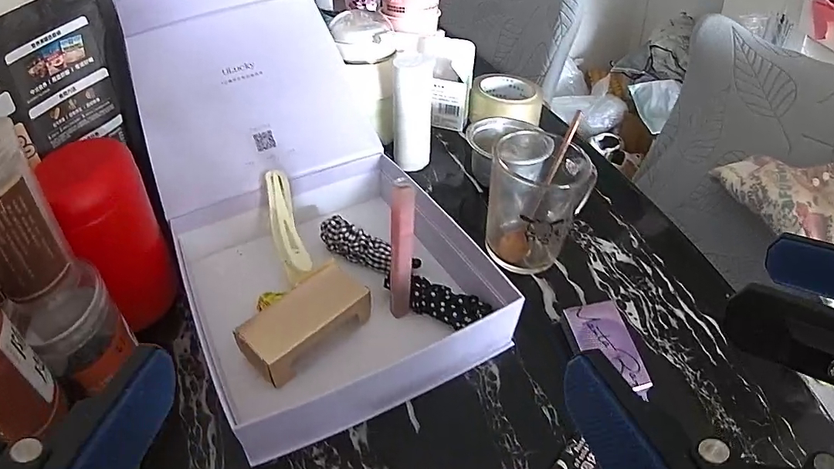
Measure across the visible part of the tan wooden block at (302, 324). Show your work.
True size ~ 10.4 cm
Endpoints: (251, 364), (358, 281)
Size in the image = sqrt((358 - 251)**2 + (364 - 281)**2) = 135 px
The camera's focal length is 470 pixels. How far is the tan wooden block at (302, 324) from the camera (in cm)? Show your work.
Distance from the camera = focal length * true size / size in the image = 470 * 10.4 / 135 = 36.2 cm
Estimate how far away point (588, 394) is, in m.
0.10
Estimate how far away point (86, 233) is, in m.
0.30
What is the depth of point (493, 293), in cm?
36.0
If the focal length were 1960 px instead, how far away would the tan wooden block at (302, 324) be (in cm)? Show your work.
Distance from the camera = focal length * true size / size in the image = 1960 * 10.4 / 135 = 151.0 cm
